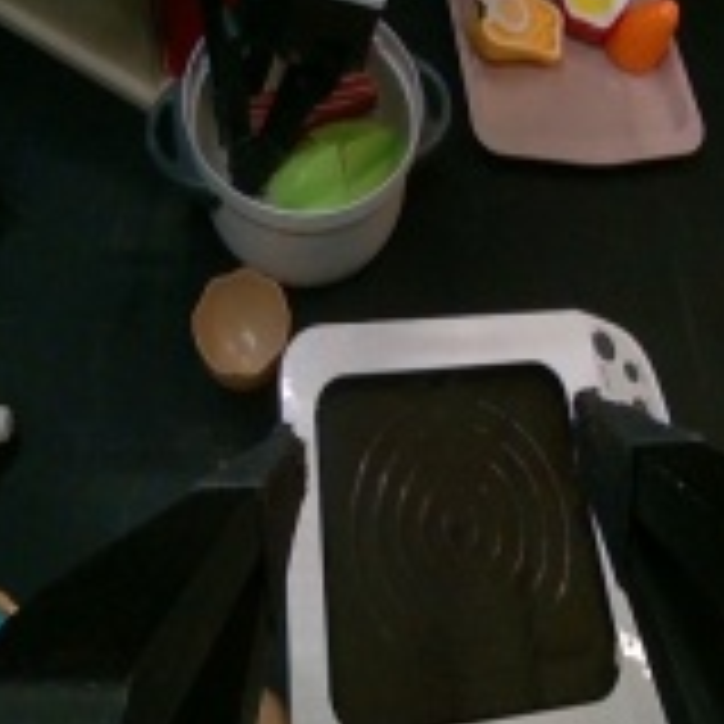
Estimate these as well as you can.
The tan egg shell at x=243, y=325 or the spot at pixel x=516, y=38: which one is nearer the camera?

tan egg shell at x=243, y=325

Please report the distance between the lens and the spot at pixel x=316, y=193. Answer in inches.

13.9

Let me know the depth of the pot at x=325, y=179. Answer in inches.

13.9

please estimate depth for the spot at pixel x=375, y=166
Answer in inches.

14.2

Estimate the true distance between the pot at x=325, y=179 and the tan egg shell at x=243, y=325. Answer in inches.

2.6

Tell me the distance from the camera to the spot at pixel x=389, y=56. Answer in inches.

14.3

